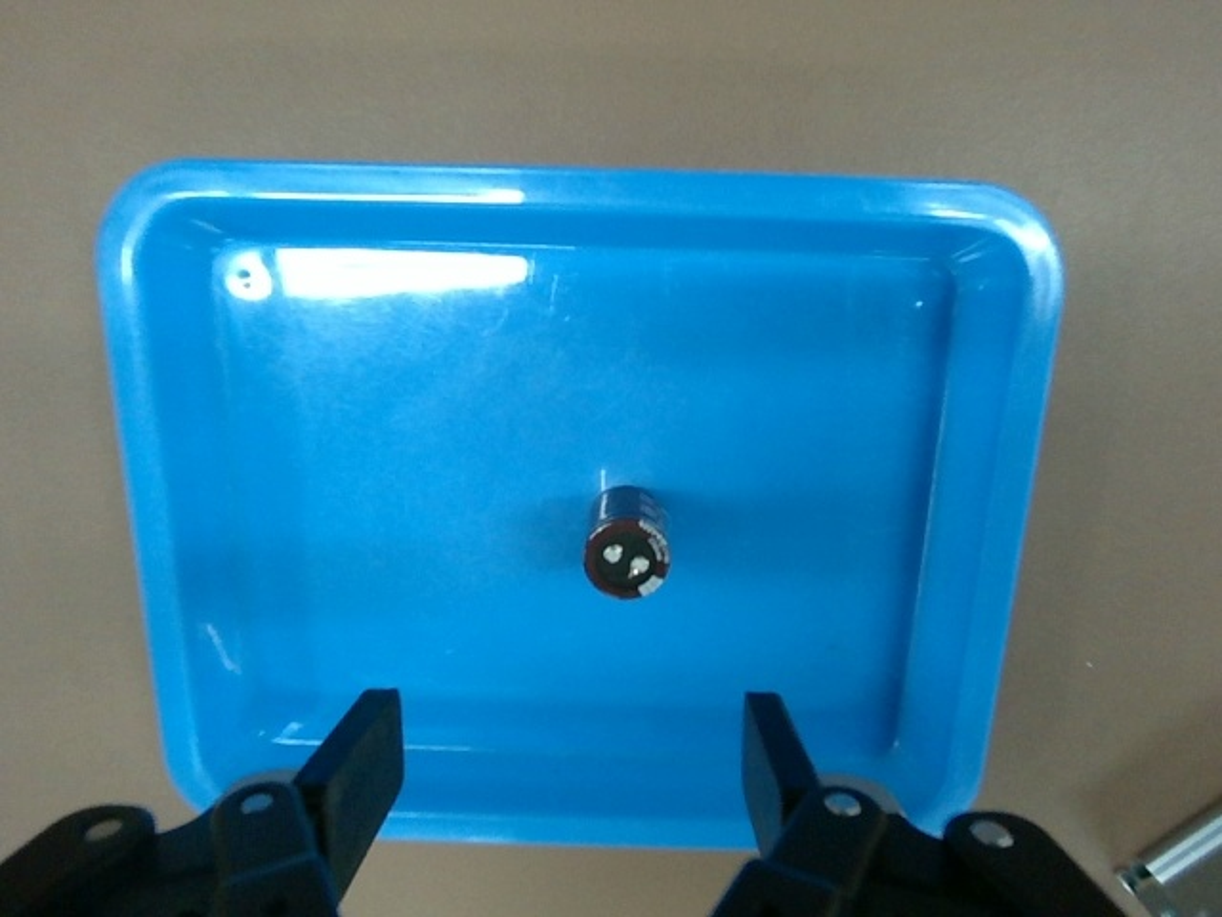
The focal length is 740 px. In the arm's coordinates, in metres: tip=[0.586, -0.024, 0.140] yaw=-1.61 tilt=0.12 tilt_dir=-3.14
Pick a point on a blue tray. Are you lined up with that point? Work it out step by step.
Blue tray: at (388, 371)
Spot straight below the gripper: (586, 586)
Gap right in the image ≈ -0.077 m
Gap up in the image ≈ 0.073 m
Image right, in the arm's axes = (cos(yaw), sin(yaw)) = (cos(-1.61), sin(-1.61)) = (-0.039, -0.999)
Image up, in the arm's axes = (-sin(yaw), cos(yaw)) = (0.999, -0.039)
Move = gap right * image right + gap up * image up = -0.077 * (-0.039, -0.999) + 0.073 * (0.999, -0.039) = (0.076, 0.074) m
Goal = tip + move = (0.586, -0.024) + (0.076, 0.074) = (0.662, 0.050) m
Distance to move = sqrt(0.076^2 + 0.074^2) = 0.106 m
Lined up (within 0.02 m)? 0.106 >= 0.02, so no
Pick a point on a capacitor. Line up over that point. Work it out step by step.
Capacitor: at (625, 545)
Spot straight below the gripper: (586, 586)
Gap right in the image ≈ 0.013 m
Gap up in the image ≈ 0.015 m
Image right, in the arm's axes = (cos(yaw), sin(yaw)) = (cos(-1.61), sin(-1.61)) = (-0.039, -0.999)
Image up, in the arm's axes = (-sin(yaw), cos(yaw)) = (0.999, -0.039)
Move = gap right * image right + gap up * image up = 0.013 * (-0.039, -0.999) + 0.015 * (0.999, -0.039) = (0.014, -0.014) m
Goal = tip + move = (0.586, -0.024) + (0.014, -0.014) = (0.600, -0.038) m
Distance to move = sqrt(0.014^2 + (-0.014)^2) = 0.01980 m
Lined up before moving (within 0.02 m)? 0.01980 < 0.02, so yes
